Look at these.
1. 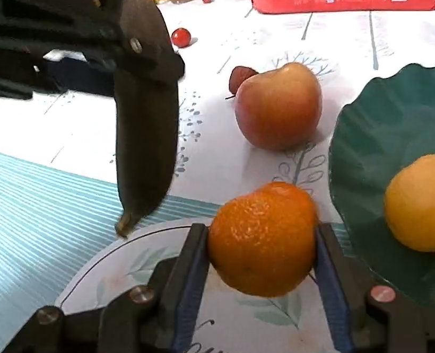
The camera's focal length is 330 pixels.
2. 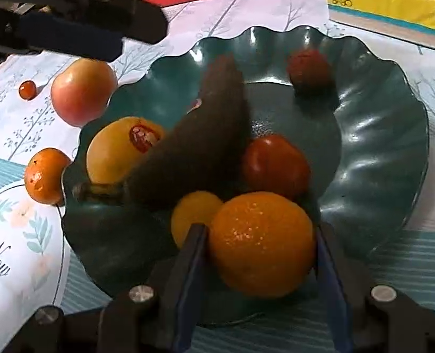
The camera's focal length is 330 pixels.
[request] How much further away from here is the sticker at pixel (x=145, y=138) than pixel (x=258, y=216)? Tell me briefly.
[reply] 3.0 inches behind.
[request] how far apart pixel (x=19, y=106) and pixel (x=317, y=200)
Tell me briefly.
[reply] About 17.2 inches.
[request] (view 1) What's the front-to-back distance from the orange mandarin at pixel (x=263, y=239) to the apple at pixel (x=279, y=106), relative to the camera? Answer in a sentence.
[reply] It's 4.1 inches farther away.
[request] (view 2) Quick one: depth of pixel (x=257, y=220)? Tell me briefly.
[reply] Approximately 4.3 inches.
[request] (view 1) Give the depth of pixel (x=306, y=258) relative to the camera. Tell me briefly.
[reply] 4.3 inches or so.
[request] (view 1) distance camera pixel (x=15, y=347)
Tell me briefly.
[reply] Approximately 2.4 inches.
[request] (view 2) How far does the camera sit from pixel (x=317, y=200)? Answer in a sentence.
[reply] The depth is 6.6 inches.
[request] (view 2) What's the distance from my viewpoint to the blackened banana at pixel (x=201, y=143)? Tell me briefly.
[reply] Around 6.8 inches.
